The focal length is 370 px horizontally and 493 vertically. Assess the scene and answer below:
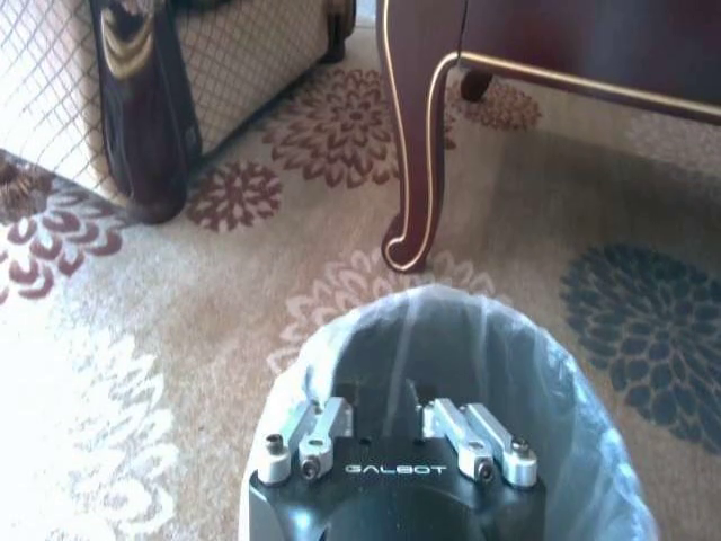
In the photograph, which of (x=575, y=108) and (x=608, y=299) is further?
(x=575, y=108)

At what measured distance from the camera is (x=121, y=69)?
0.62 metres

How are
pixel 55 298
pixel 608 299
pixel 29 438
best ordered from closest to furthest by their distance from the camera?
pixel 29 438
pixel 55 298
pixel 608 299

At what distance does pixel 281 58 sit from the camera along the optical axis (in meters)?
1.01

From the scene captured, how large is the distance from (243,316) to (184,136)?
338 millimetres

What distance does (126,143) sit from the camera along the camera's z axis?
26.65 inches

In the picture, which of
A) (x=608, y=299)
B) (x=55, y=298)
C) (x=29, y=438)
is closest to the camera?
(x=29, y=438)

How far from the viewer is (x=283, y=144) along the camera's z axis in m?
1.01

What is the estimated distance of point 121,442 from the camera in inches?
19.49

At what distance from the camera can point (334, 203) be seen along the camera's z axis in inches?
34.04

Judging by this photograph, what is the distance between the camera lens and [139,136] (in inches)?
26.71

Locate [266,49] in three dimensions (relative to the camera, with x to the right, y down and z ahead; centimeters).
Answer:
(-25.5, -43.2, 94.4)

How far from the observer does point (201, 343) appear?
59.5cm

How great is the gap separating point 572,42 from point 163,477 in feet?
2.22

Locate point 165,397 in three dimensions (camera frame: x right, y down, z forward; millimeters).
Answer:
(-295, 139, 538)

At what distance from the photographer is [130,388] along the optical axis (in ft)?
1.78

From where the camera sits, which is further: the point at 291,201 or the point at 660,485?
the point at 291,201

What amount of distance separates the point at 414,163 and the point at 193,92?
45.1cm

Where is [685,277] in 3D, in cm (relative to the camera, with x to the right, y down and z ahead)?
(67.5, 1.0, 76.5)

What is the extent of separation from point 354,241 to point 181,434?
0.42m

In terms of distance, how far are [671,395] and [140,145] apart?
98.1 centimetres
